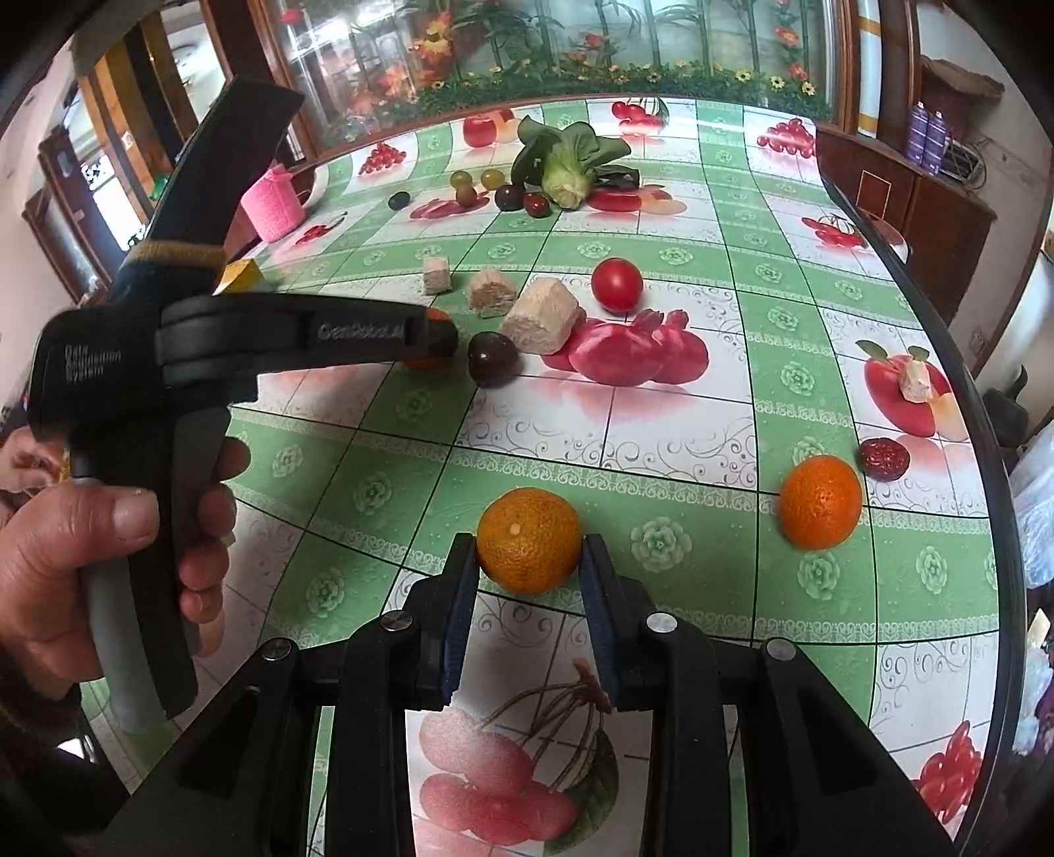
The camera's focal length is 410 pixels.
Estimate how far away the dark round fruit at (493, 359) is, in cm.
19.3
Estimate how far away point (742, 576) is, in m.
0.125
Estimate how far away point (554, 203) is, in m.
0.320
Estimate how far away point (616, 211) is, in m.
0.295
